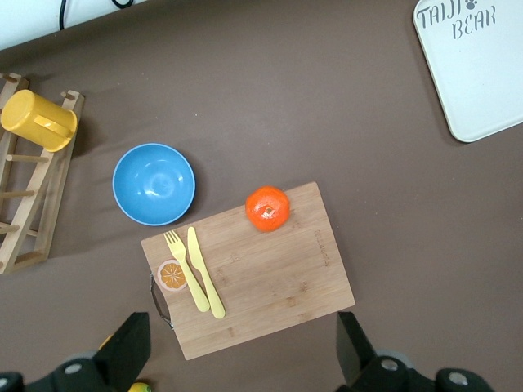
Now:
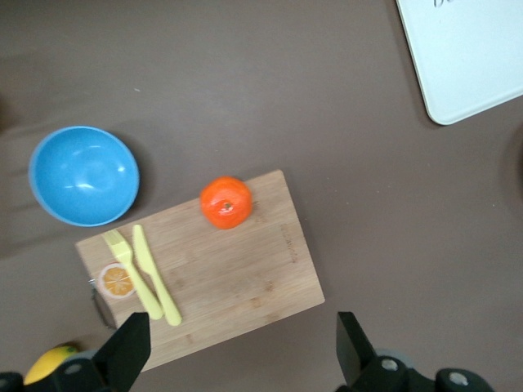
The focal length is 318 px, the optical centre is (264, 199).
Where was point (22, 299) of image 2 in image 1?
[95, 287]
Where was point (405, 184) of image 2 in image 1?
[431, 197]
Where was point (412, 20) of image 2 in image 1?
[433, 51]
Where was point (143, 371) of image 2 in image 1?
[188, 360]
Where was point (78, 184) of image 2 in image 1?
[146, 191]
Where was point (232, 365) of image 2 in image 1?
[268, 360]
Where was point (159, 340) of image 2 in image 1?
[205, 331]
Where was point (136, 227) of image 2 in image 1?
[190, 229]
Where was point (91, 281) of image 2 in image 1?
[151, 274]
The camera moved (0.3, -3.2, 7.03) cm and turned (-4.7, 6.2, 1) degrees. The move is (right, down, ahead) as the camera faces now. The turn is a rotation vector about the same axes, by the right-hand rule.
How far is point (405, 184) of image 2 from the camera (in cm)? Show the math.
In image 1: (431, 197)
Lens distortion: small
With the camera's turn undone = (431, 197) rotated by (4.7, -6.2, -1) degrees = (390, 169)
Shift in x = 390 − 405 = -15 px
Pixels from centre = 390 − 264 = 126 px
Depth = (focal length × move right − pixels from centre × move ahead) ÷ shift = (318 × 0.3 − 126 × 7.03) ÷ (-15) = (95.4 − 885.78) ÷ (-15) = -790.38 ÷ (-15) = 52.7 cm
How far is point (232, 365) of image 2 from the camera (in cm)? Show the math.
In image 1: (268, 360)
Lens distortion: small
With the camera's turn undone = (268, 360) rotated by (4.7, -6.2, -1) degrees = (236, 329)
Shift in y = 329 − 365 = -36 px
Pixels from centre = 329 − 199 = 130 px
Depth = (focal length × move down − pixels from centre × move ahead) ÷ shift = (318 × (-3.2) − 130 × 7.03) ÷ (-36) = (-1017.6 − 913.9) ÷ (-36) = -1931.5 ÷ (-36) = 53.7 cm
